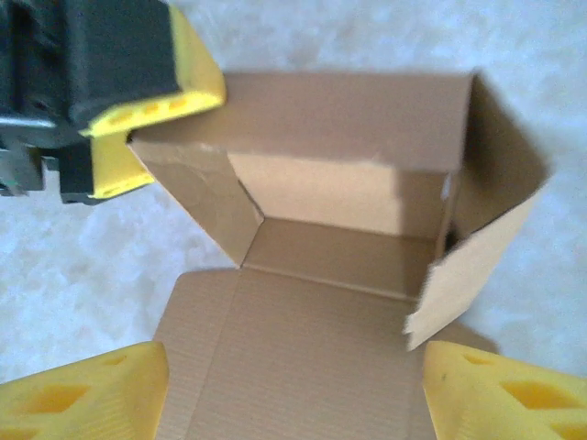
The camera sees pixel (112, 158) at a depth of 20.5 centimetres.
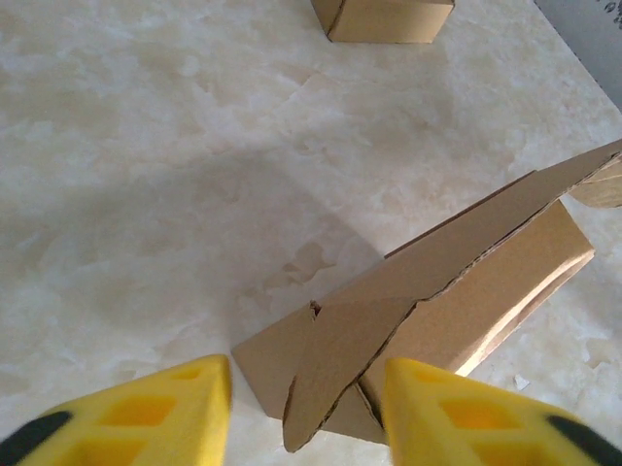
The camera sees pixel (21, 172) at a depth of 25.9 centimetres.
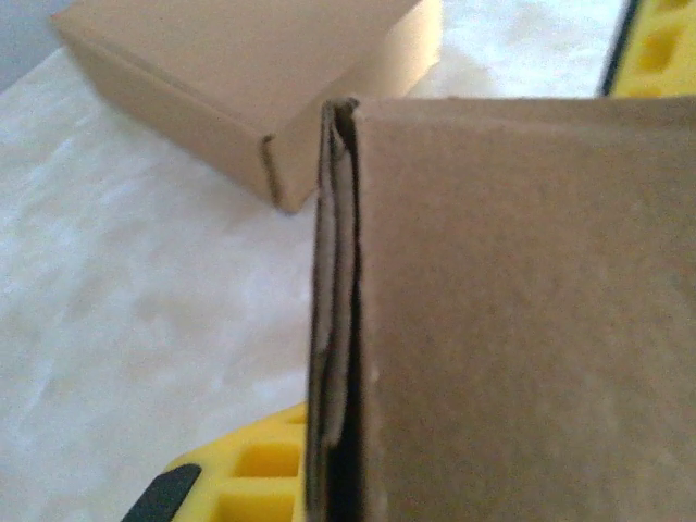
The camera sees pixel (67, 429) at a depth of 17.3 centimetres.
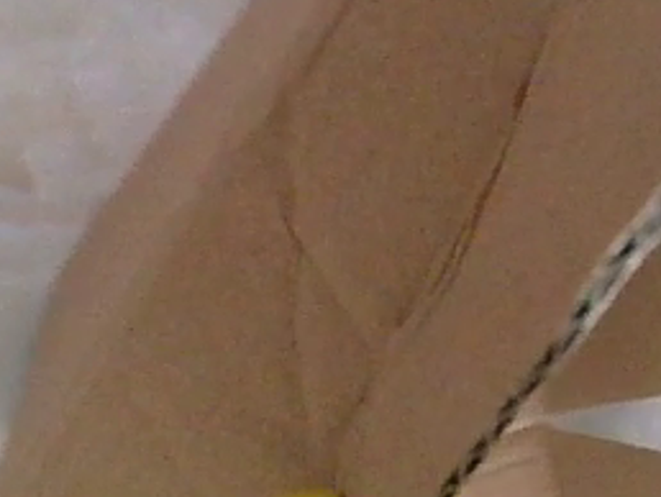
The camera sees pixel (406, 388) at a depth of 7.9 centimetres.
